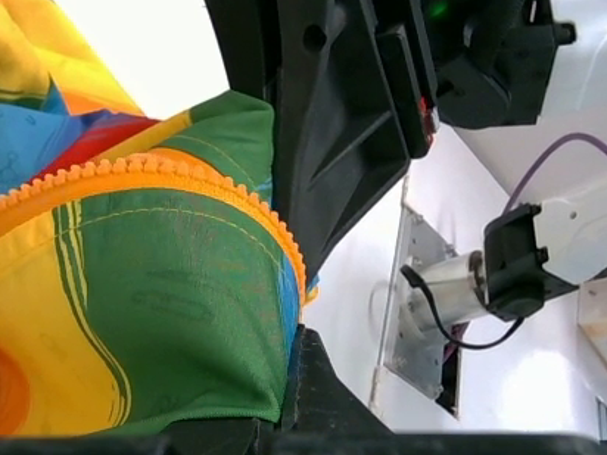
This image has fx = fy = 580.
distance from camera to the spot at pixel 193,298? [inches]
4.4 inches
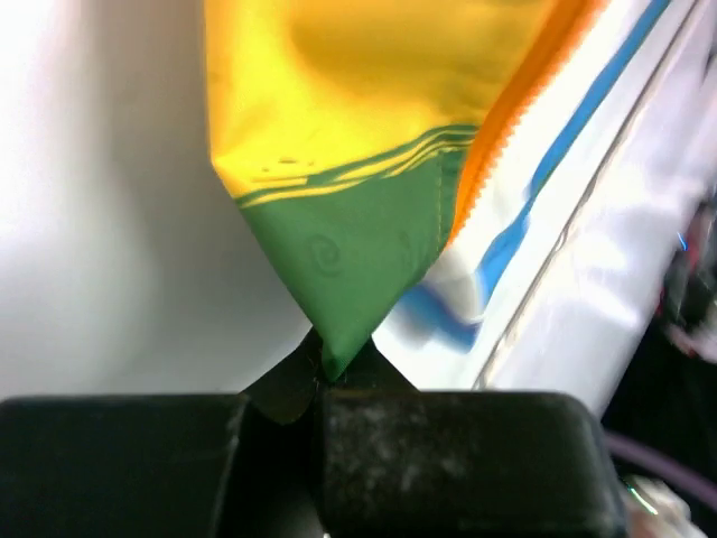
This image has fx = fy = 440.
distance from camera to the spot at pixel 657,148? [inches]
17.6 inches
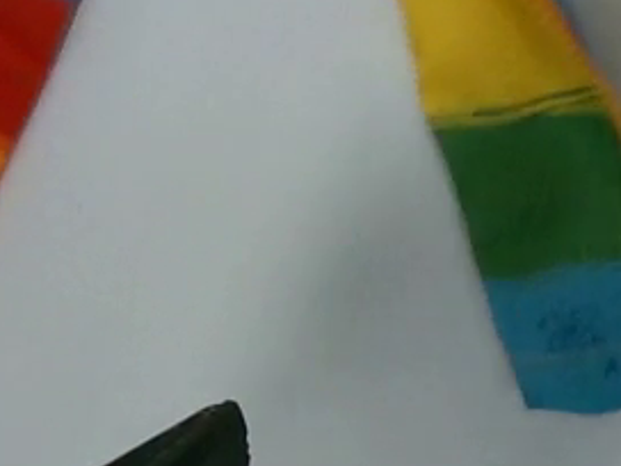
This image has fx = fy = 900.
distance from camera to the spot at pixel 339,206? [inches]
11.3 inches
